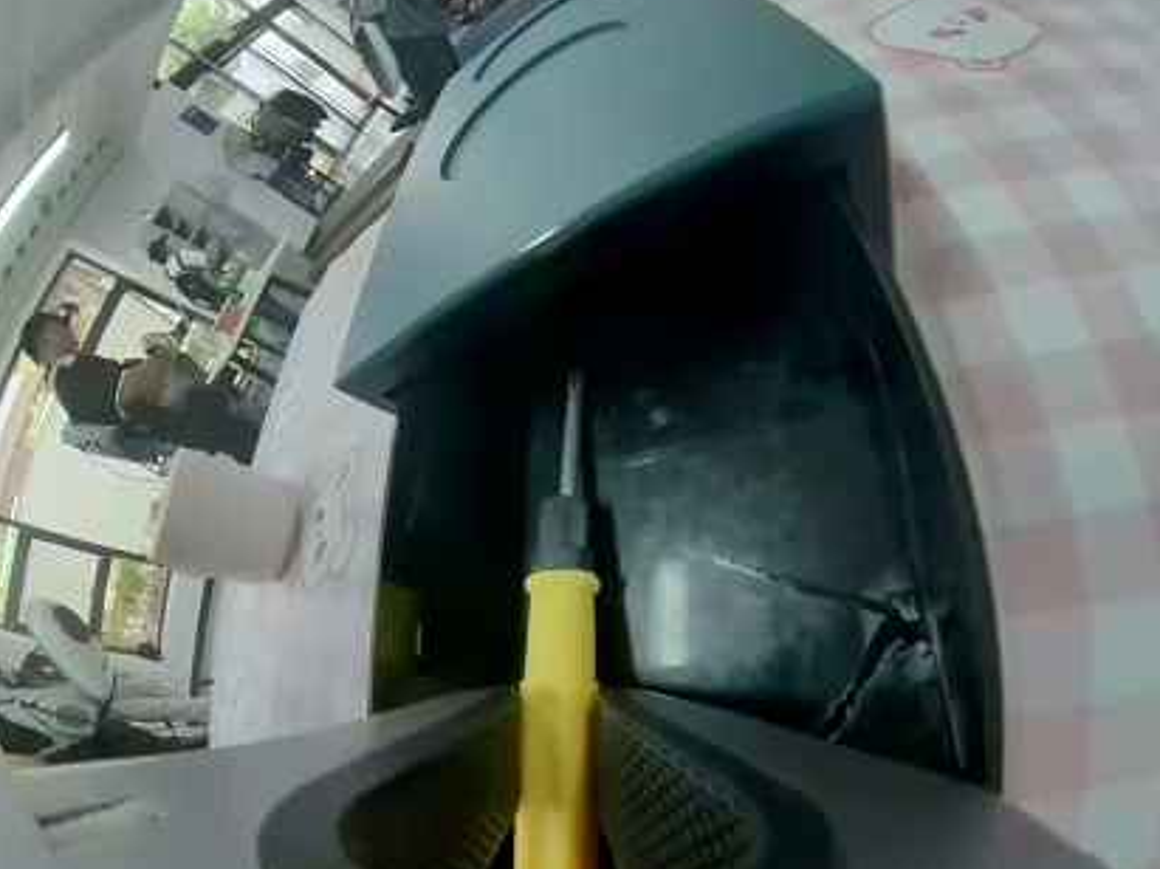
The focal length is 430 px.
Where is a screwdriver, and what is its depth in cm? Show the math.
Location: (551, 720)
Edges: (525, 661), (592, 661)
Size in pixels = 592 - 525 = 67 px
Real size ~ 1.7 cm
Depth = focal length * real size / size in pixels = 430 * 1.7 / 67 = 10.9 cm
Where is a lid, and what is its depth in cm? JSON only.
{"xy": [605, 114], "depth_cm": 8.5}
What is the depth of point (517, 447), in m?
0.137
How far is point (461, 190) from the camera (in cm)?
11.6
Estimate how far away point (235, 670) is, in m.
0.313
